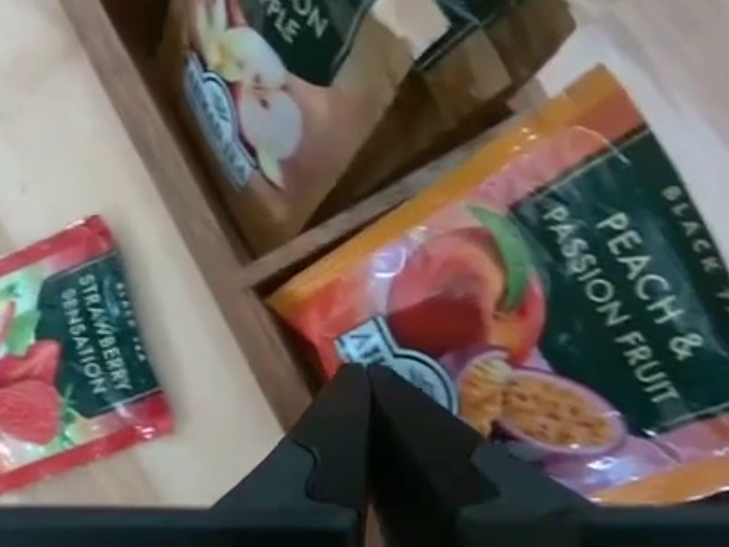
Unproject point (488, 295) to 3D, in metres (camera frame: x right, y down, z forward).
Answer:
(0.021, 0.004, 0.106)

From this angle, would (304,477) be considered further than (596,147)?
No

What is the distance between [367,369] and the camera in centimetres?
10.5

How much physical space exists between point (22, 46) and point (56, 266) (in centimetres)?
7.1

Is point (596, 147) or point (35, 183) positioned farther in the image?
point (35, 183)

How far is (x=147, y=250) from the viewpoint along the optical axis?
0.16 m

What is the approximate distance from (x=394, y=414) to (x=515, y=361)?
32mm

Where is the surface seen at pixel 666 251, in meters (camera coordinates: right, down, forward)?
(0.049, -0.003, 0.100)

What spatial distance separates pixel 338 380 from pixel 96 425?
0.309 feet

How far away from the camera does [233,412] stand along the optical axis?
15.9 cm

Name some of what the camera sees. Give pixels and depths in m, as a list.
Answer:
- orange peach sachet (569, 369): 0.104 m

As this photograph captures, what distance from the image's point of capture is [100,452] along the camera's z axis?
0.15m

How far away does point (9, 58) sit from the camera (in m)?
0.17

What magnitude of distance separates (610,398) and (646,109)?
0.10 metres

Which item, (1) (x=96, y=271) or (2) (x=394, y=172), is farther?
(1) (x=96, y=271)

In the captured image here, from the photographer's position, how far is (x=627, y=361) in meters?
0.10

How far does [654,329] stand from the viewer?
10.1 centimetres

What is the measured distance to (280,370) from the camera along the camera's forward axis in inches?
4.51
